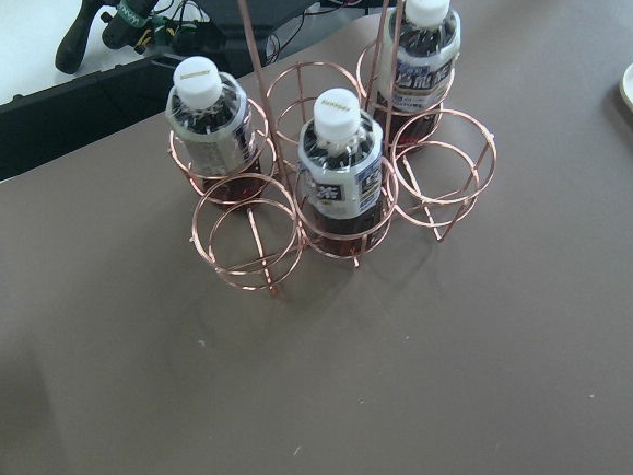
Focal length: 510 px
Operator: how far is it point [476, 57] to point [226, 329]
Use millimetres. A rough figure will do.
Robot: 397
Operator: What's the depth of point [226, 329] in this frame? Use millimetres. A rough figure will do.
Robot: 503
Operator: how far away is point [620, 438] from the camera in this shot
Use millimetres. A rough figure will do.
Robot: 455
